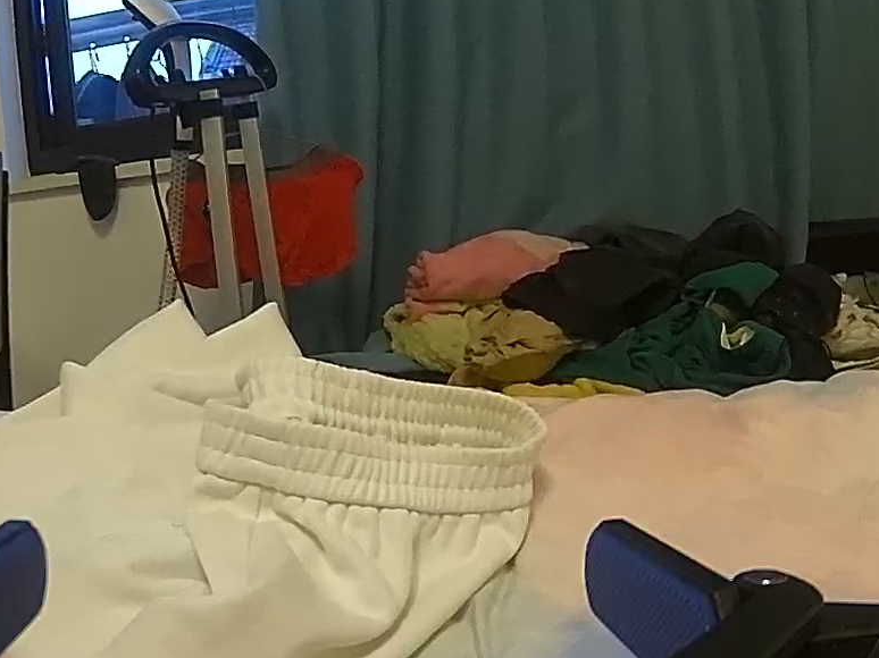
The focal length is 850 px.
[request] Tell me whether the cream white garment at [256, 523] needs to go down or up in the image to reach the red cloth at [312, 195].
[reply] up
[request] As seen in the frame, should the ribbed waistband at [312, 430] be carried up or down to reach the red cloth at [312, 195]?
[reply] up
[request] Moving the red cloth at [312, 195] so it sits at the ribbed waistband at [312, 430]: farther from the camera, or closer to the camera?
[reply] closer
[request] Does the red cloth at [312, 195] lie farther from the camera than the cream white garment at [256, 523], or closer to it?
[reply] farther
[request] To get the cream white garment at [256, 523] to the horizontal middle of the wrist-camera image, which way does it need to be moved sideways?
[reply] right
